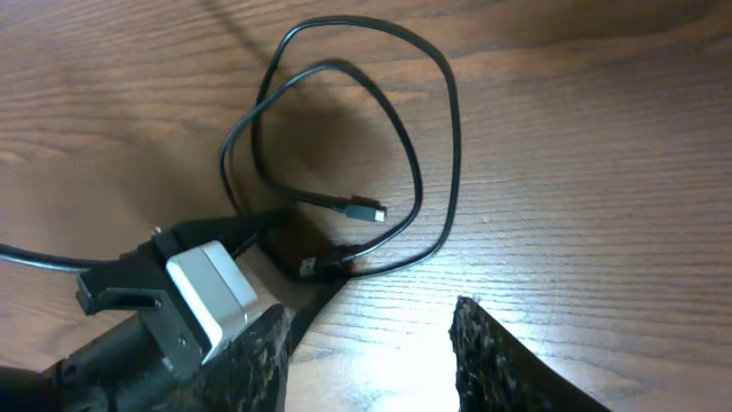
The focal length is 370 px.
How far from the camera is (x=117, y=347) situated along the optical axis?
20.2 cm

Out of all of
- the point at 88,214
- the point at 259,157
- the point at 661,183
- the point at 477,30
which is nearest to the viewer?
the point at 661,183

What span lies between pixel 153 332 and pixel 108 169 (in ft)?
0.765

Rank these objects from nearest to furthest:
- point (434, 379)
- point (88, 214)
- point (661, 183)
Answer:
point (661, 183) → point (434, 379) → point (88, 214)

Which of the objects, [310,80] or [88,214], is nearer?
[310,80]

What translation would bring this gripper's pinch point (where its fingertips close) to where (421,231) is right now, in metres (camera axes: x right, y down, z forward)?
(0.039, -0.017, 0.153)

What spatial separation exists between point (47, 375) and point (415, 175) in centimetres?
22.8

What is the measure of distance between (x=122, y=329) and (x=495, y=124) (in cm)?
24.8

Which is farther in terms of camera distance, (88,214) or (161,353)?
(88,214)

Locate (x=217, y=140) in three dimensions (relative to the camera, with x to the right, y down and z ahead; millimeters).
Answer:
(-118, -53, 303)

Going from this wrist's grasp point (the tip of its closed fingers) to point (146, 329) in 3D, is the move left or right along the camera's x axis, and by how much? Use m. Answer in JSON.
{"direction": "left", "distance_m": 0.119}

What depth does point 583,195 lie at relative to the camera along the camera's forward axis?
0.209 meters

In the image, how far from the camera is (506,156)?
222 mm

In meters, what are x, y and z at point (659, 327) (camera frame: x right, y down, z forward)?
(0.163, 0.068, 0.202)

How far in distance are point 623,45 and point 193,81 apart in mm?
300

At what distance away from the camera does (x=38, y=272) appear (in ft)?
1.396

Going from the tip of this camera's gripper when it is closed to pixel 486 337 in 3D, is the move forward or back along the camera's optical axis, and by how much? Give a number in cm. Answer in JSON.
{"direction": "back", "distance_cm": 2.3}

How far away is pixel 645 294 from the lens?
20.3cm

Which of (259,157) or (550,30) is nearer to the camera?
(550,30)

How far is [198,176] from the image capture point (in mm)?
316

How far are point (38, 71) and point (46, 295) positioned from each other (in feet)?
0.817

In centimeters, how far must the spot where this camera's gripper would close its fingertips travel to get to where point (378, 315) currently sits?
17.8

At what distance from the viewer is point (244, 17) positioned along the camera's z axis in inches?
11.02

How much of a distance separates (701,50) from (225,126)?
0.301 meters

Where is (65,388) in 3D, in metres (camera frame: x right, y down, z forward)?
(-0.152, 0.094, 0.189)

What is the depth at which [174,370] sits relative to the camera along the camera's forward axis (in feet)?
0.653

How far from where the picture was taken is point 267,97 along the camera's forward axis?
0.279 metres
